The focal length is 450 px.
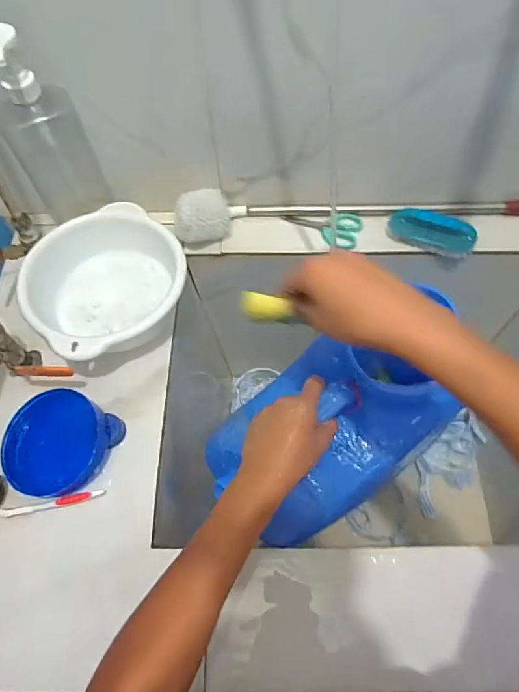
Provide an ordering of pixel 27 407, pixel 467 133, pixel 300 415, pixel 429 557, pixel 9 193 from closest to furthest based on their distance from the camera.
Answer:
pixel 300 415
pixel 429 557
pixel 27 407
pixel 467 133
pixel 9 193

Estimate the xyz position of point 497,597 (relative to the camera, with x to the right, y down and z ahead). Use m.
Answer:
(0.244, 0.257, 0.445)

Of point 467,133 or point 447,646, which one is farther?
point 467,133

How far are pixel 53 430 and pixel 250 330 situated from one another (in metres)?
0.735

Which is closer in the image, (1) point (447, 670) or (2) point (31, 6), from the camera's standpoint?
(1) point (447, 670)

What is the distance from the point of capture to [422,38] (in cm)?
50.9

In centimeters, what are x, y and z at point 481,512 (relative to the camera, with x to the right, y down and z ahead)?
(44.8, 33.4, 88.2)

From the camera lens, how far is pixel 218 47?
1.639ft

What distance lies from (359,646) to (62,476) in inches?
14.63

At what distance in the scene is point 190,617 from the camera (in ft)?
1.114

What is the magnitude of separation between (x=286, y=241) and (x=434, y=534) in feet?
2.143

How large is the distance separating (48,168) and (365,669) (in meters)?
0.680

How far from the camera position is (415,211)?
2.146 feet

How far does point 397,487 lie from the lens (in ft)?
2.919

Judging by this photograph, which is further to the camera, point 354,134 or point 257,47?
point 354,134

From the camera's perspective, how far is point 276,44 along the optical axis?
0.504 metres

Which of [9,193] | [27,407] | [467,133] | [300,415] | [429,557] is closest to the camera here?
[300,415]

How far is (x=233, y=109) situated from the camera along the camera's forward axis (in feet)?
1.860

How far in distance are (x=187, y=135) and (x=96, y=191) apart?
154 millimetres

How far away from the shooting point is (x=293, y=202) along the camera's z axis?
69.0 cm

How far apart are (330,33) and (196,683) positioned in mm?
694

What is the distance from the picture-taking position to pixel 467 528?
89.5 centimetres

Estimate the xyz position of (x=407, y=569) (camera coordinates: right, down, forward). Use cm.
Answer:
(16.0, 24.2, 47.4)
